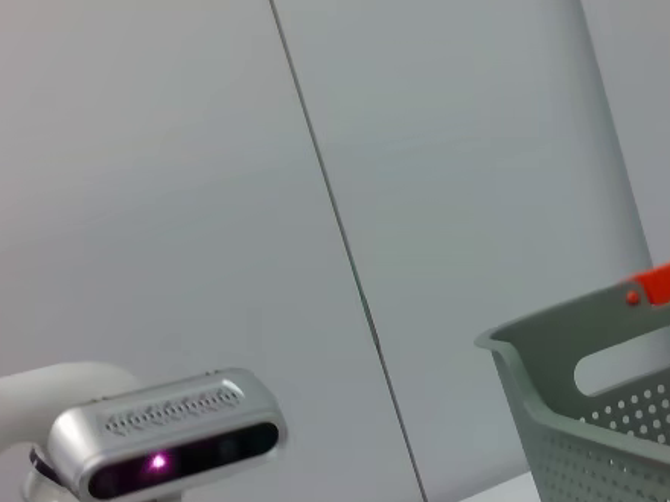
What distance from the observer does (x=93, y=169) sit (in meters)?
0.794

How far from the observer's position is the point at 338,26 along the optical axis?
33.30 inches

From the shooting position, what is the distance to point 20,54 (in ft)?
2.556

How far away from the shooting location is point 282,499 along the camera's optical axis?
836 millimetres

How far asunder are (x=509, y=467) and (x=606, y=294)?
0.356 meters

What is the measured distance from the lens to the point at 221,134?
2.694ft

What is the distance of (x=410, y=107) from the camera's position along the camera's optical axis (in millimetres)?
866

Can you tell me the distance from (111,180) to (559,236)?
1.405 feet

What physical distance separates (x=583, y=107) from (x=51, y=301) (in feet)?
1.743

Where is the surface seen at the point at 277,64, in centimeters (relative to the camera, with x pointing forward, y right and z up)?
(83.3, -5.0, 16.6)

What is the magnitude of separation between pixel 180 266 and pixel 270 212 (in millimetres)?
93

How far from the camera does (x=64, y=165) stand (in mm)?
789

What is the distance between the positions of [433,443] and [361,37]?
38.8 cm

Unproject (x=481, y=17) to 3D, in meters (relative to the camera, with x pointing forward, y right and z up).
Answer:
(0.881, 0.140, 0.222)

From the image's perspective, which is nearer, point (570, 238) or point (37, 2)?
point (37, 2)

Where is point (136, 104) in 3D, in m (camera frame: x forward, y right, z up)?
(0.802, -0.168, 0.125)

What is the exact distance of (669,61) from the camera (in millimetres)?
792

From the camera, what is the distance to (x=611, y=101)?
0.887 meters

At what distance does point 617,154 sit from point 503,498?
1.180 ft

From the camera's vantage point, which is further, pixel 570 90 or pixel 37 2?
pixel 570 90
